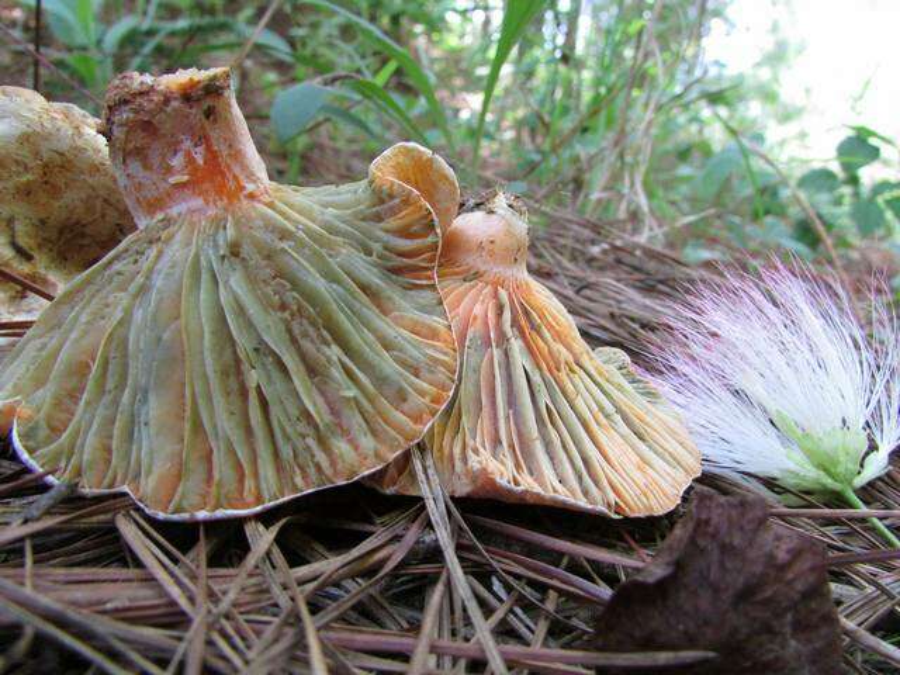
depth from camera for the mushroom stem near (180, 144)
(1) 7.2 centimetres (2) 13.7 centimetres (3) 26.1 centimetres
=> (2)
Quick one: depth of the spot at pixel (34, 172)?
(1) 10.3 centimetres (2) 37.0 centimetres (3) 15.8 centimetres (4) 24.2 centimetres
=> (3)
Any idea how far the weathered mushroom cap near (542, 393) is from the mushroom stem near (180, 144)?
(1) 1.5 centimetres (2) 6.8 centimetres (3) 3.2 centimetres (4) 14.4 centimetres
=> (2)
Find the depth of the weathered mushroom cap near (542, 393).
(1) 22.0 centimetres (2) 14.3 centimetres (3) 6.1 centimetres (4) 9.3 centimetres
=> (2)
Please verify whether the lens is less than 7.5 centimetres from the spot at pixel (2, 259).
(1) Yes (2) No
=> (2)
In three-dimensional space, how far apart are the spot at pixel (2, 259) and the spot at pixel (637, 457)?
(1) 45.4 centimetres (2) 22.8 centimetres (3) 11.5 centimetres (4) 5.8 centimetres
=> (3)
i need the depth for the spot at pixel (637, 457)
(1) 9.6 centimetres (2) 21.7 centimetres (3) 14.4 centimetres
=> (3)
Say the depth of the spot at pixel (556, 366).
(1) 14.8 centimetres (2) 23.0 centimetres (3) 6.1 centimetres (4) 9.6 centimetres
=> (1)
